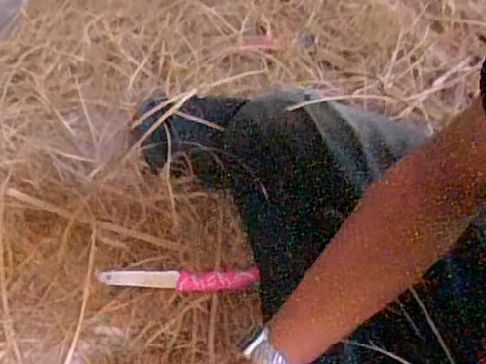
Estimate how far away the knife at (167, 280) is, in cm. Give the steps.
Edge pixels: (99, 280), (259, 276)
Real size across the line of sight ≈ 18.8 cm
Size in the image = √((259 - 99)² + (280 - 276)²) = 160 px
Focal length ≈ 570 px
Distance from the camera = focal length × real size / size in the image = 570 × 18.8 / 160 = 67.0 cm
